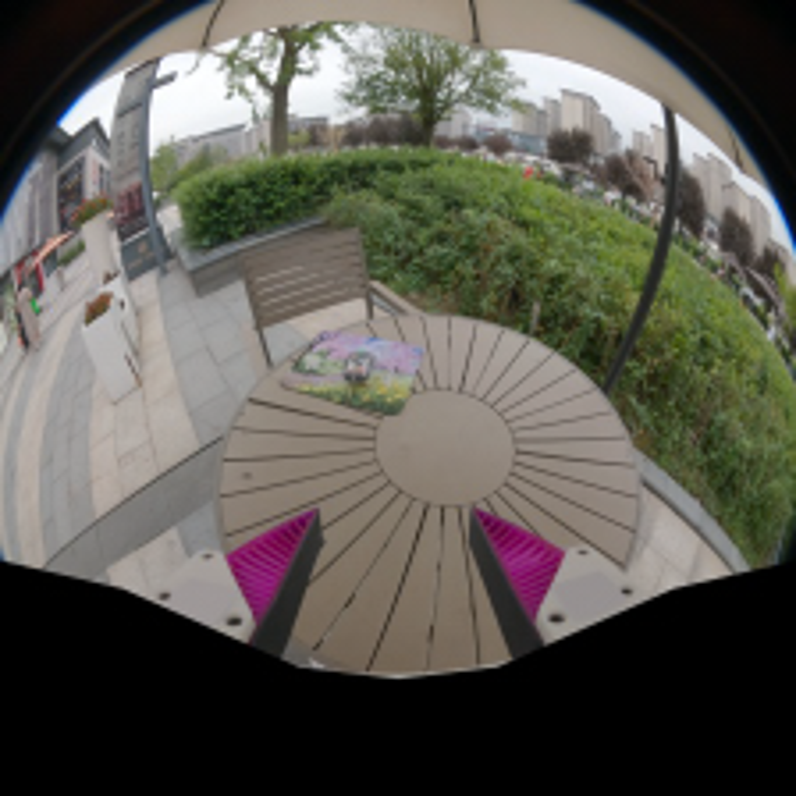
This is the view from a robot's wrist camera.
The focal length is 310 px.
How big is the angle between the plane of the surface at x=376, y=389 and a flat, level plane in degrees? 1 degree
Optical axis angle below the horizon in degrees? 47 degrees
